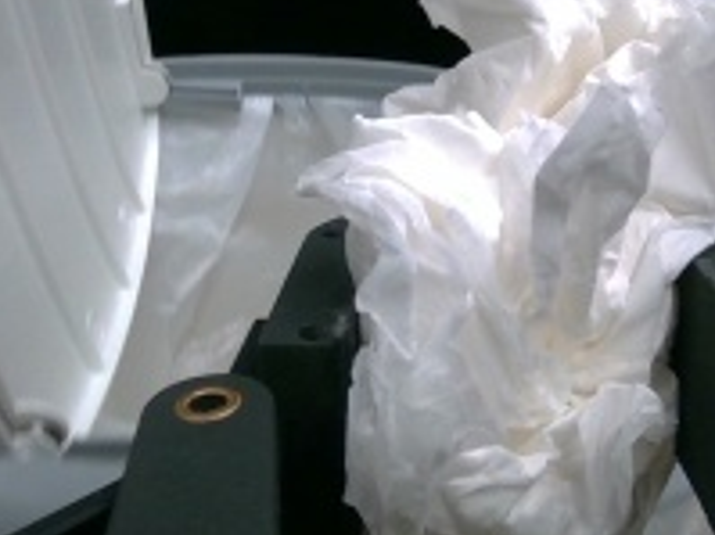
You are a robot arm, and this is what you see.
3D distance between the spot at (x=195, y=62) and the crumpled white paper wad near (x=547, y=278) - 0.209 m
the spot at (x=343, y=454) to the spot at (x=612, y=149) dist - 0.040 m
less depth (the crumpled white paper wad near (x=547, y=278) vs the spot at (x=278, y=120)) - the crumpled white paper wad near (x=547, y=278)
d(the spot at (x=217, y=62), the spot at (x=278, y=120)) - 0.028 m
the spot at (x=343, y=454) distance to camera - 0.076 m
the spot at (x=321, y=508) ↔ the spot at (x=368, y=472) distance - 0.007 m
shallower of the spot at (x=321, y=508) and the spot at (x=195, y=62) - the spot at (x=321, y=508)
